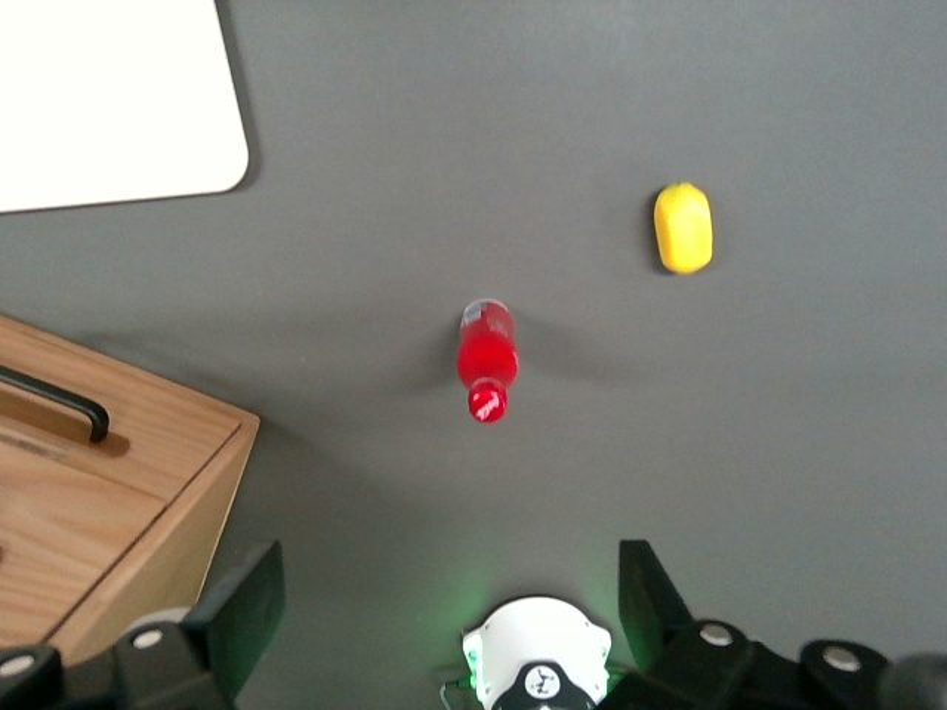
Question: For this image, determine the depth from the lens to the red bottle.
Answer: roughly 17.8 inches

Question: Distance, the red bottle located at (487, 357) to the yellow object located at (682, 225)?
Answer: roughly 8.4 inches

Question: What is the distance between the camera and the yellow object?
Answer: roughly 19.7 inches

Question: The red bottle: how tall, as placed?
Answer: roughly 7.4 inches

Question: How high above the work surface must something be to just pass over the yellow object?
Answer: roughly 1.8 inches

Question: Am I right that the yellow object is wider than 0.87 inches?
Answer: yes

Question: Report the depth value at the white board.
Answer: roughly 19.8 inches

